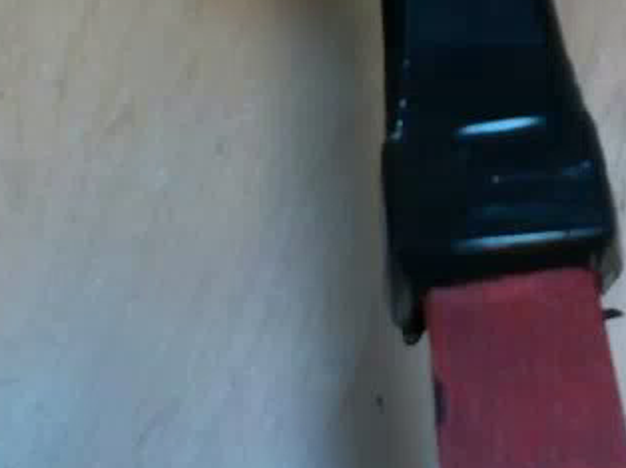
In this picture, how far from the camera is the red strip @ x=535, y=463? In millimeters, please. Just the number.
117
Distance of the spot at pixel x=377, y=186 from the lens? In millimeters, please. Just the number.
271
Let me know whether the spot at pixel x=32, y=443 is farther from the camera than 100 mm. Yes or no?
yes
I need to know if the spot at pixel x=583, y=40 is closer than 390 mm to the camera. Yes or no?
yes
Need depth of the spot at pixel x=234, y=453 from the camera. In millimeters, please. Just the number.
250
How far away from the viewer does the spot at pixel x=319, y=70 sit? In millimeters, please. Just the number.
284
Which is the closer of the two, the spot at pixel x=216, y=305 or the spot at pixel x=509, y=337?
spot at pixel x=509, y=337
